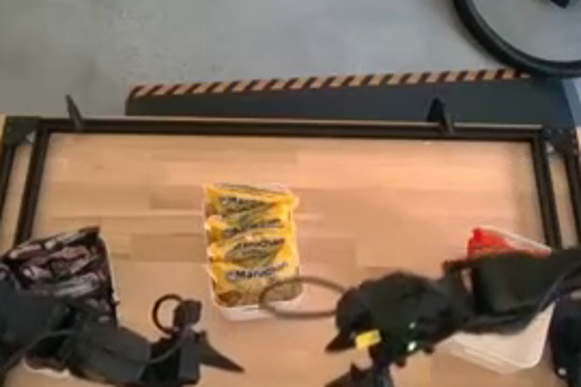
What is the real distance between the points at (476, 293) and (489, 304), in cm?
2.2
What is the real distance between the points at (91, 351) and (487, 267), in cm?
42.4
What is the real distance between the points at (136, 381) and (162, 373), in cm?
3.7
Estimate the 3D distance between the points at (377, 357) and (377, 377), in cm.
4.6
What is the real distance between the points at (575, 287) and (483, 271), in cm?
9.2
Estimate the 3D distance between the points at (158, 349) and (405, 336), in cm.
28.6
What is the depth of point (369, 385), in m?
0.762
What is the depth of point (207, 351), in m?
0.847
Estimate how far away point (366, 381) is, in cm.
76.6
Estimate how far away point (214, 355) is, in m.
0.857
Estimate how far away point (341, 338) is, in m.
0.884
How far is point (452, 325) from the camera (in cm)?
75.6
